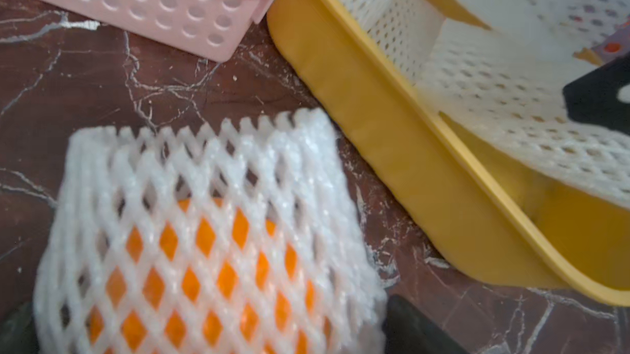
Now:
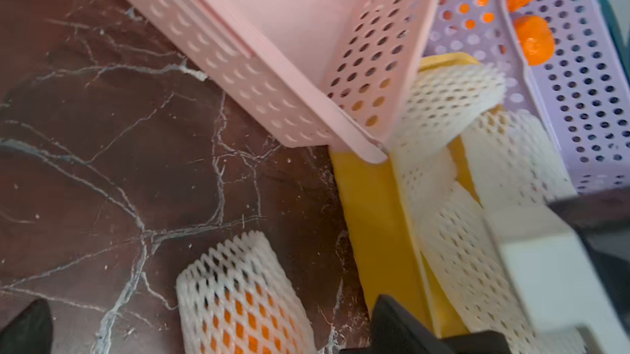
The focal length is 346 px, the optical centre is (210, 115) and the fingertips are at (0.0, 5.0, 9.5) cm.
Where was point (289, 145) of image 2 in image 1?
[222, 57]
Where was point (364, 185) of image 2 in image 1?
[326, 60]
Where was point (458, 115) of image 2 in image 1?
out of view
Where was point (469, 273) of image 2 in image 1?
[500, 99]
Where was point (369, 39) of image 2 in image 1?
out of view
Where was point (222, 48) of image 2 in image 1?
out of view
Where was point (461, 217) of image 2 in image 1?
[463, 43]
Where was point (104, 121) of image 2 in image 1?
out of view
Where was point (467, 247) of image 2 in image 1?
[484, 70]
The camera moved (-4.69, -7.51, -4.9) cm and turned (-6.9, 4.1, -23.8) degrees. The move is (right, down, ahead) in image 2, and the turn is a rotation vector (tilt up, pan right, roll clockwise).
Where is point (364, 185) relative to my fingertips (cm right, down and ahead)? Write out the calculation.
Same point in image 1: (326, 60)
Lens distortion: small
With the camera's turn undone = (326, 60) rotated by (6.9, -4.1, 23.8) degrees = (322, 66)
Disparity in y = 66 - 185 = -119 px
Pixels from centre = 66 - 115 = -49 px
Depth = (focal length * move down - pixels from centre * move ahead) / disparity = (346 * (-7.51) - (-49) * (-4.9)) / (-119) = (-2598.46 - 240.1) / (-119) = -2838.56 / (-119) = 23.9 cm
Right of the camera ~ 10.7 cm
Down from the camera ~ 4.5 cm
From the fingertips = (right, down, depth) - fingertips = (10.7, 4.5, 23.9) - (0.0, 5.0, 9.5) = (10.7, -0.5, 14.4) cm
Between the fingers? no
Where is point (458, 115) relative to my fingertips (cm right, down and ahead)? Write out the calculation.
Same point in image 1: out of view, so can't triangulate
Estimated depth ~ 25.0 cm
Right of the camera = (x - centre x) * depth / focal length = (458 - 210) * 25.0 / 346 = 17.9 cm
Down from the camera = (y - centre y) * depth / focal length = (115 - 115) * 25.0 / 346 = 0.0 cm
From the fingertips = (right, down, depth) - fingertips = (17.9, 0.0, 25.0) - (0.0, 5.0, 9.5) = (17.9, -5.0, 15.5) cm
Between the fingers? no
